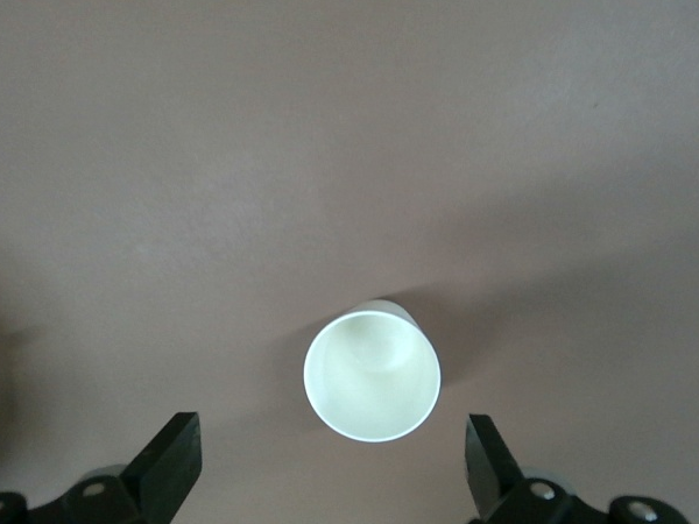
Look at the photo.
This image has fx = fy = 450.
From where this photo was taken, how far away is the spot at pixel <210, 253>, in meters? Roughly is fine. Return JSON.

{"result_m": 0.34}

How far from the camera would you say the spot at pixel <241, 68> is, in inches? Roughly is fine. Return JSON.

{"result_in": 13}

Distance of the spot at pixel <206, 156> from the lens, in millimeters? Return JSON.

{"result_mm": 329}

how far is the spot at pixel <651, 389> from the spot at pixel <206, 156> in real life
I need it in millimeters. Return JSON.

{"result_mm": 369}

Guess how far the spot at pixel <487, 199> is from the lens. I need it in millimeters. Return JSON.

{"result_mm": 319}

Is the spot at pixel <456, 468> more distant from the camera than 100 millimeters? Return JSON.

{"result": true}

